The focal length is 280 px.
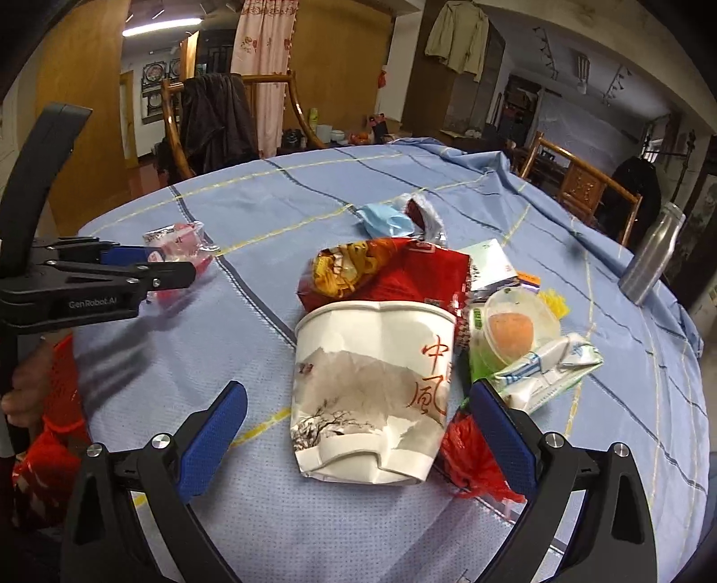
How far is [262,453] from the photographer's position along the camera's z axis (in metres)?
0.12

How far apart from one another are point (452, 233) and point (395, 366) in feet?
0.83

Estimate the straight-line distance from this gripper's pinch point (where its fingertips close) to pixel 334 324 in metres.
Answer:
0.03

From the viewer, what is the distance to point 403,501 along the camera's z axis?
113 mm

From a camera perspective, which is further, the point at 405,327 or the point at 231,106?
the point at 231,106

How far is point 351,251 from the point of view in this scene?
148 mm

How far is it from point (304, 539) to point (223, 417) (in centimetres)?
7.1

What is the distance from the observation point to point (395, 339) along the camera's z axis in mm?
123

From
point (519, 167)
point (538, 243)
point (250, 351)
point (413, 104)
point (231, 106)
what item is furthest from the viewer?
point (519, 167)

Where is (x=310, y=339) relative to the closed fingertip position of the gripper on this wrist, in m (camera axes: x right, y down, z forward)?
(-0.025, -0.020, 0.002)

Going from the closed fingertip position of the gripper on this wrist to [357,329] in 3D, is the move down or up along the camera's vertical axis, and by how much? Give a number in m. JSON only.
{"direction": "up", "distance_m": 0.025}

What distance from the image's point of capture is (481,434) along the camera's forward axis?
10.0 centimetres

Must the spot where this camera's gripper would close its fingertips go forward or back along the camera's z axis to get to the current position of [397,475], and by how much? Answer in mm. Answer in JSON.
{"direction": "back", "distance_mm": 34}

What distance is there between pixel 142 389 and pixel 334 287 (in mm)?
132

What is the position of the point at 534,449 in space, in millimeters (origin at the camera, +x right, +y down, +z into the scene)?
(52, 43, 62)

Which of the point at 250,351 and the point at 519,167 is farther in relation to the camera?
the point at 519,167

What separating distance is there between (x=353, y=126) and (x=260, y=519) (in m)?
2.65

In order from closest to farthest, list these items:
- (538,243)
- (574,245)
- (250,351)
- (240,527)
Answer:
(240,527)
(250,351)
(538,243)
(574,245)

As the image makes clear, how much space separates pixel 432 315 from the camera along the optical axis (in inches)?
5.08

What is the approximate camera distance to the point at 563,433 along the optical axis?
5.78 inches

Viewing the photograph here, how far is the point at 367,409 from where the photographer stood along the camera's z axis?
12.1 cm

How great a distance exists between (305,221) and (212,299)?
139mm

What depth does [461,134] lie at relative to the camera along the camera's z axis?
2091mm

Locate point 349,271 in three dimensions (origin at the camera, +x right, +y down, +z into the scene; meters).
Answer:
(-0.006, -0.018, 0.150)

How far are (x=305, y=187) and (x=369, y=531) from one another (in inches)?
14.76

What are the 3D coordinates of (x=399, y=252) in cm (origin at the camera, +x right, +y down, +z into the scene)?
(2.1, -2.8, 14.5)

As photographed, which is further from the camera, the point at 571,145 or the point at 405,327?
the point at 571,145
